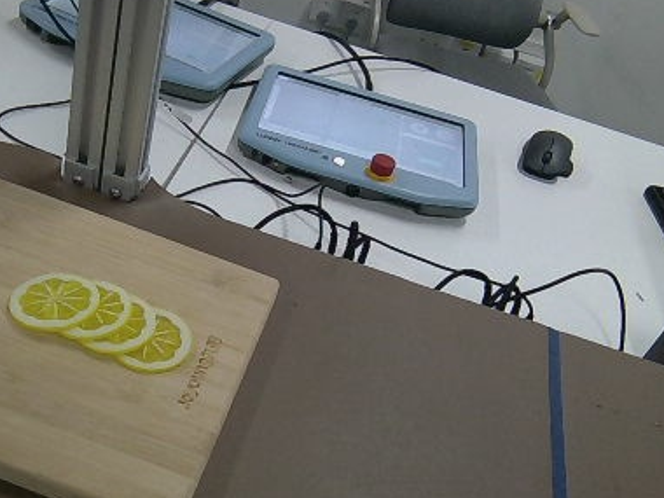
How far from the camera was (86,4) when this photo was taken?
57.5cm

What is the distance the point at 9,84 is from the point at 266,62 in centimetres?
37.3

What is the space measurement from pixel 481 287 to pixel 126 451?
0.494 m

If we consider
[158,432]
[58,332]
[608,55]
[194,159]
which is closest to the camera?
[158,432]

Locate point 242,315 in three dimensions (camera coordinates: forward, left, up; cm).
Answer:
(58.4, 6.6, -4.8)

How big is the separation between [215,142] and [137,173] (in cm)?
34.1

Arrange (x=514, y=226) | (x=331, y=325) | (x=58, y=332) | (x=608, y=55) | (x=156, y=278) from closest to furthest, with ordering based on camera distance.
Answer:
(x=58, y=332), (x=156, y=278), (x=331, y=325), (x=514, y=226), (x=608, y=55)

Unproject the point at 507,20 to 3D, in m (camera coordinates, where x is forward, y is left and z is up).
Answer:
(2.241, -0.462, 0.605)

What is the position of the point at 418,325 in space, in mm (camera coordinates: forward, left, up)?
(658, -70, -62)

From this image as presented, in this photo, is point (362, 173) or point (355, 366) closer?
point (355, 366)

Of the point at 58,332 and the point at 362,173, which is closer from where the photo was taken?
the point at 58,332

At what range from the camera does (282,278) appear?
65.4cm

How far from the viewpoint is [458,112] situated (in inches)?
48.50

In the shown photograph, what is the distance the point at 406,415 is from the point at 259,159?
472 mm

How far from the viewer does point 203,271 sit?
608 millimetres

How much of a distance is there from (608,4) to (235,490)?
2292 millimetres

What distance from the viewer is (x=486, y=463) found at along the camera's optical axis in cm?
56.3

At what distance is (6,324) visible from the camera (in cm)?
51.2

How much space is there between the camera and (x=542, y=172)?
113.6 centimetres

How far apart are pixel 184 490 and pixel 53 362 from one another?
122 millimetres

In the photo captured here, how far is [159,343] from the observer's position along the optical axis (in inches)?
20.98

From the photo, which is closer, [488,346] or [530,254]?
[488,346]

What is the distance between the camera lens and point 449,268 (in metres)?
0.915
